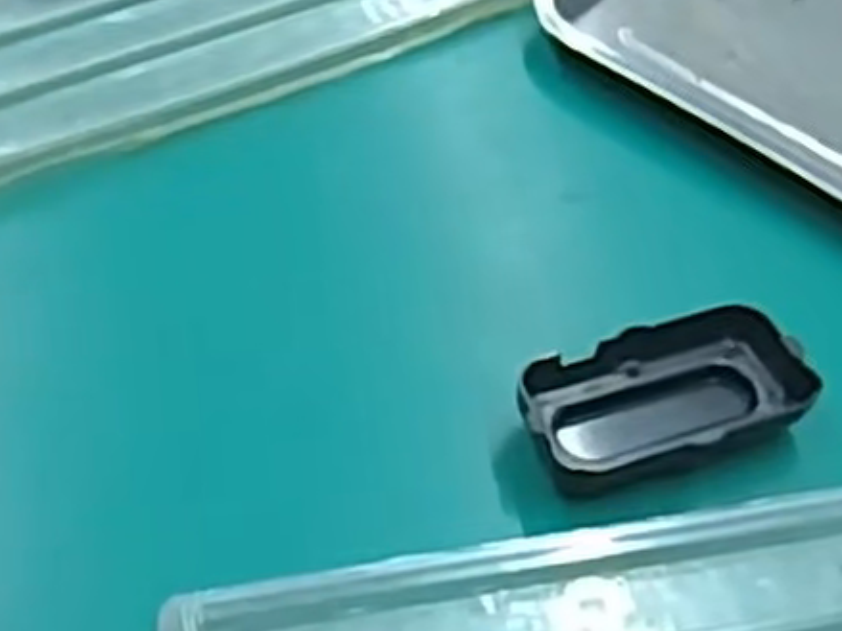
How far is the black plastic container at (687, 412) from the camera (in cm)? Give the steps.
Edge pixels: (534, 443), (799, 351)
Real size: about 10.7 cm
Apparent size = sqrt((799 - 534)^2 + (443 - 351)^2) = 281 px
Focal length: about 1350 px
Distance = focal length * real size / apparent size = 1350 * 10.7 / 281 = 51.4 cm
